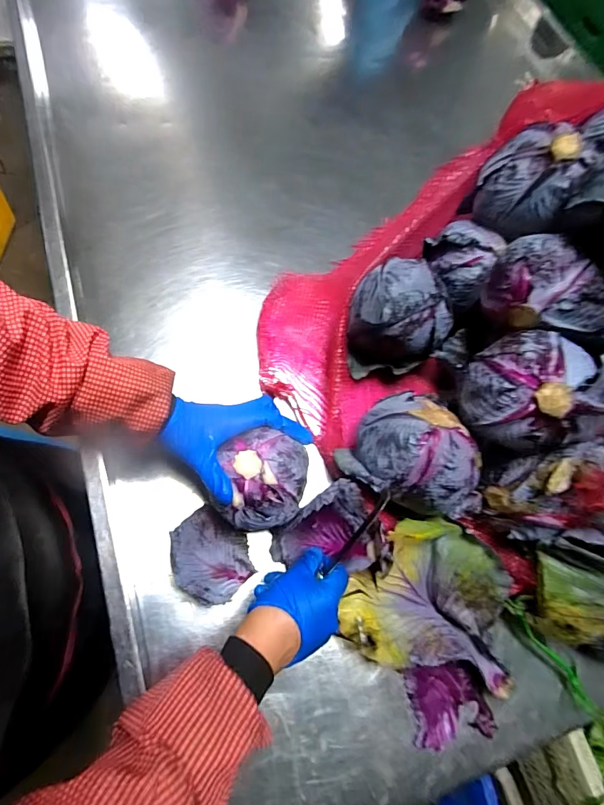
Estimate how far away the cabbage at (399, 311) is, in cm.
50.3
